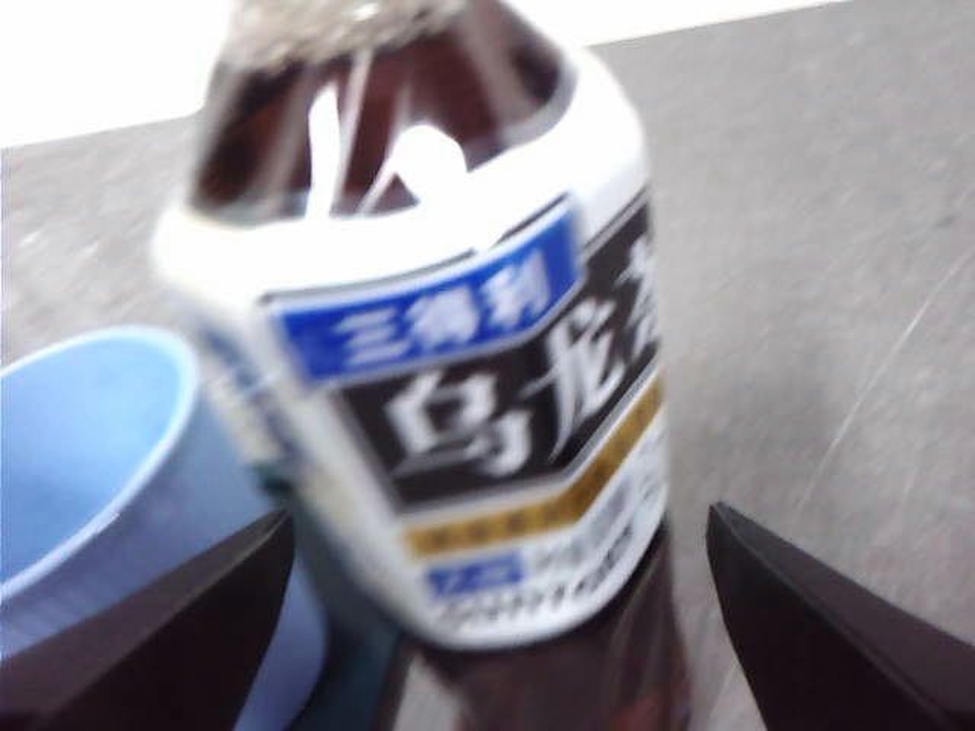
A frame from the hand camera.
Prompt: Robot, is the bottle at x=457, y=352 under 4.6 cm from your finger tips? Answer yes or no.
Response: No

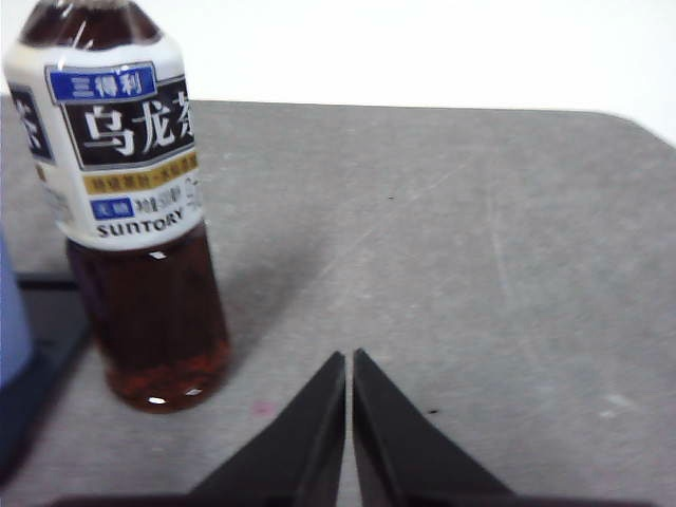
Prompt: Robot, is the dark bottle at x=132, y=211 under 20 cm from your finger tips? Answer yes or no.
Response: Yes

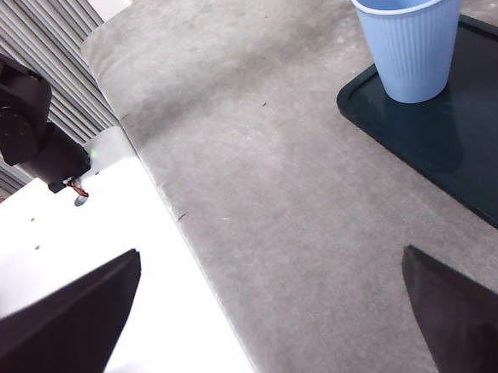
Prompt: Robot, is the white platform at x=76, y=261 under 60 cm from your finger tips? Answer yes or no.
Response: Yes

